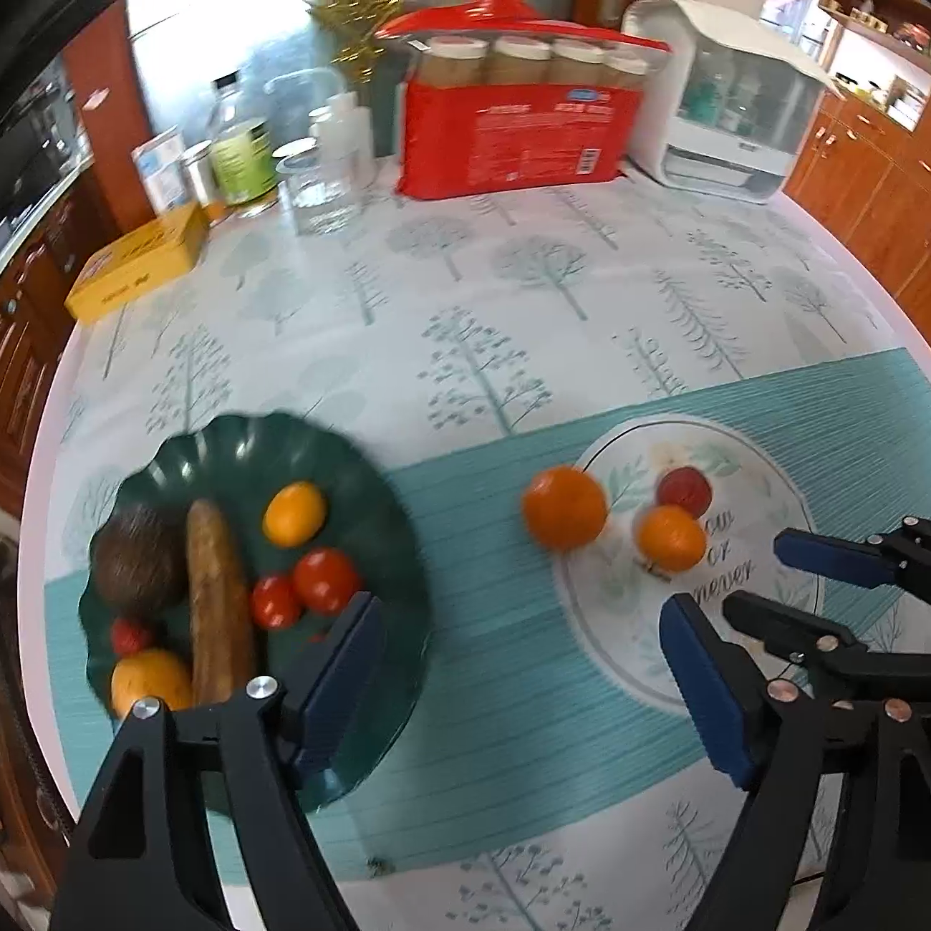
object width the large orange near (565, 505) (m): 0.05
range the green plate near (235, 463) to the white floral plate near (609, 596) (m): 0.24
